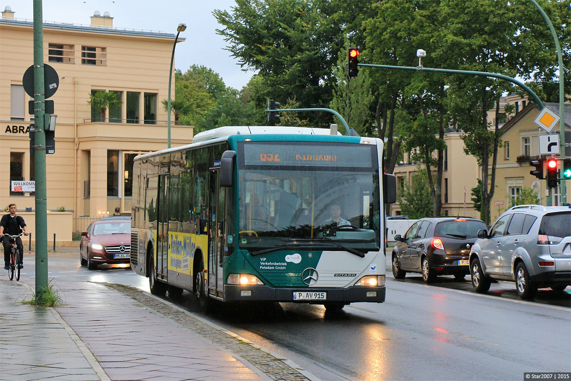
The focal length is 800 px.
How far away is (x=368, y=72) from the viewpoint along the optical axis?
168ft

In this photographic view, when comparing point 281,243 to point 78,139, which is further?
point 78,139

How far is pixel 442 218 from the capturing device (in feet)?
69.9

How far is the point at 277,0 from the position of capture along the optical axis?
182 ft

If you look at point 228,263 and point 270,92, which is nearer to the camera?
point 228,263

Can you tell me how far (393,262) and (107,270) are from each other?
367 inches

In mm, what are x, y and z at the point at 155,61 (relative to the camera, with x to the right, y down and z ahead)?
(-7998, -7940, 49562)

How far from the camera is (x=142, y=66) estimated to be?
161 ft

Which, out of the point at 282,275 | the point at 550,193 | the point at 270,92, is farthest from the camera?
the point at 270,92

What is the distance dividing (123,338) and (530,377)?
4.84m

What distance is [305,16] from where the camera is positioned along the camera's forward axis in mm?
54781

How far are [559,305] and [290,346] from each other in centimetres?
708

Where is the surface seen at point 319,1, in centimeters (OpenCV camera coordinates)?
(240, -1313, 5594)

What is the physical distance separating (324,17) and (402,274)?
35.8 metres

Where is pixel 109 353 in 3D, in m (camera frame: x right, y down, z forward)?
(-1.92, 1.78, 8.80)

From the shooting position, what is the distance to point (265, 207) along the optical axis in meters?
12.2

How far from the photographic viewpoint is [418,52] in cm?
3356

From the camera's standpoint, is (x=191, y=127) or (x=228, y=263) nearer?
(x=228, y=263)

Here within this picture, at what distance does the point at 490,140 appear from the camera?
49.2m

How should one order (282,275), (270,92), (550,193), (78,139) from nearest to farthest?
(282,275) < (550,193) < (78,139) < (270,92)

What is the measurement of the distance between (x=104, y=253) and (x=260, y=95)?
3301cm

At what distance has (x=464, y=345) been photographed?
1033 cm

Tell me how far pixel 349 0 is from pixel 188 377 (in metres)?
49.0
